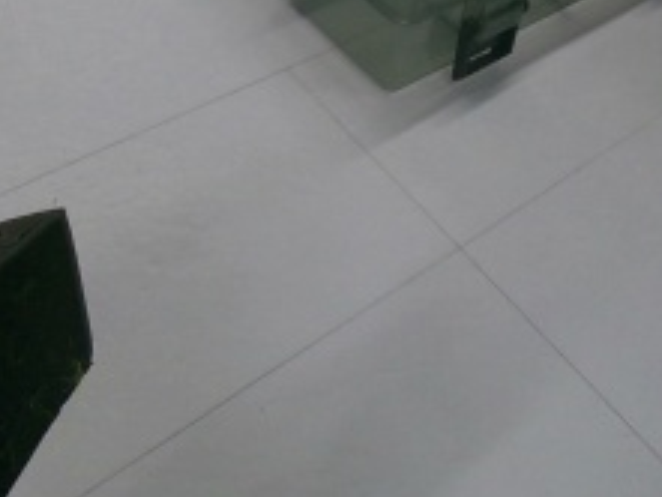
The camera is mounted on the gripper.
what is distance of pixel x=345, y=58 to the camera 24.4 cm
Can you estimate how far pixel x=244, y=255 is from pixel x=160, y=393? 4.7 cm
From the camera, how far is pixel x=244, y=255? 19.4 cm
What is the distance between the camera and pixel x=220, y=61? 23.8 cm
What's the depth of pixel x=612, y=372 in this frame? 18.1 cm
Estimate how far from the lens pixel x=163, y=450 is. 16.1 cm
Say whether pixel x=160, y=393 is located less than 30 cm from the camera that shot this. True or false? True
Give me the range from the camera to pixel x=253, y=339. 17.9 cm
